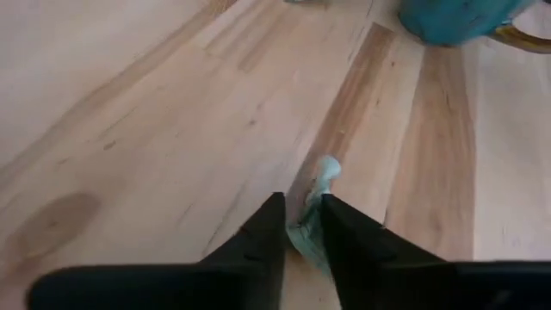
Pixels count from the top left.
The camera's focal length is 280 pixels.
farther from viewpoint the spot at (232, 33) vs the spot at (414, 171): the spot at (232, 33)
camera depth of the spot at (221, 146): 12.6 cm
deeper of the spot at (55, 134) and the spot at (352, 293): the spot at (55, 134)
the spot at (461, 86) depth value: 19.6 cm
the spot at (229, 34) z-depth: 16.9 cm
the spot at (55, 134) ↔ the spot at (461, 86) distance: 24.0 cm
